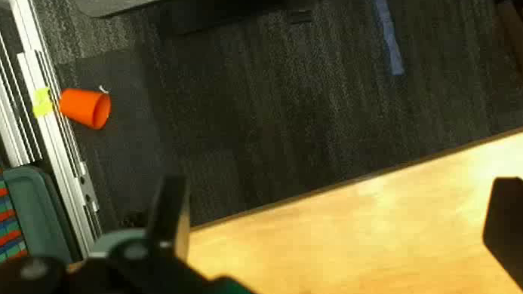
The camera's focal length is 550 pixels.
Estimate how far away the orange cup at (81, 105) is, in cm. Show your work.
Physical size: about 11.3 cm
Opposite edges: (60, 98), (108, 114)
Apparent size = sqrt((108 - 60)^2 + (114 - 98)^2) = 51 px
Depth = focal length * physical size / apparent size = 550 * 11.3 / 51 = 121.9 cm
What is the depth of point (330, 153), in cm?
131.1
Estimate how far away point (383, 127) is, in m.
1.296
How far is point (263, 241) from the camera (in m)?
0.451
